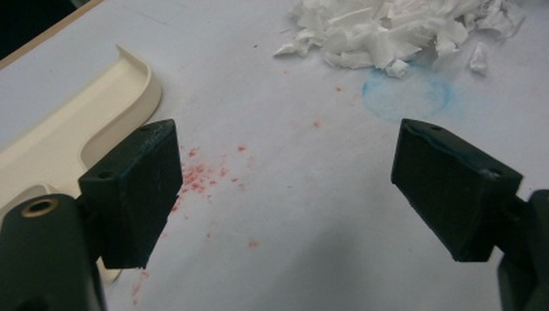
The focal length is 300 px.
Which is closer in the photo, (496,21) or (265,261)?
(265,261)

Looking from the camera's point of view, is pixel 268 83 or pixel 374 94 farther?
pixel 268 83

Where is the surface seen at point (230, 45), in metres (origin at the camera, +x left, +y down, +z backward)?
(0.036, -0.089, -0.239)

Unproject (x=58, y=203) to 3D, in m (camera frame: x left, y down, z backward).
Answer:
(0.053, 0.012, -0.071)

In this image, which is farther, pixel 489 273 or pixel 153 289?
pixel 153 289

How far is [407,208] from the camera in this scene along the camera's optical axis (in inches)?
5.19

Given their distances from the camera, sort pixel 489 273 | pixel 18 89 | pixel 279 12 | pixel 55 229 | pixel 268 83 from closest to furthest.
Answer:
pixel 55 229 → pixel 489 273 → pixel 268 83 → pixel 279 12 → pixel 18 89

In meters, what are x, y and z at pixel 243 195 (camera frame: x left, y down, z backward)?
(0.016, 0.021, -0.157)

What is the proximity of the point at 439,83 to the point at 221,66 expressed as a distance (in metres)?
0.15

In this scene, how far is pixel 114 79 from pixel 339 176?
0.698 feet

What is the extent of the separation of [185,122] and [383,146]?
0.419 feet

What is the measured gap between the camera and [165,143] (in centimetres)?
9.7

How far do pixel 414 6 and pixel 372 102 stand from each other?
9.2cm

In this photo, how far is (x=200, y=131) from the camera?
7.58 inches

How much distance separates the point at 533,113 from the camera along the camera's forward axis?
0.464 feet

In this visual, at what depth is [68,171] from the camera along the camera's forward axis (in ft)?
0.67

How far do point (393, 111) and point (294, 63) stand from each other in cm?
7.9

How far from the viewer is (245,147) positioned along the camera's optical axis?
0.17 meters

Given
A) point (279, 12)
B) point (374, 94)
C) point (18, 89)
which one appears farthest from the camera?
point (18, 89)

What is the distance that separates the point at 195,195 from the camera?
16.5cm

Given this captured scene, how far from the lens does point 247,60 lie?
222 mm

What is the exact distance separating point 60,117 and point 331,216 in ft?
0.78

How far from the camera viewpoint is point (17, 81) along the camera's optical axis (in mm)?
307
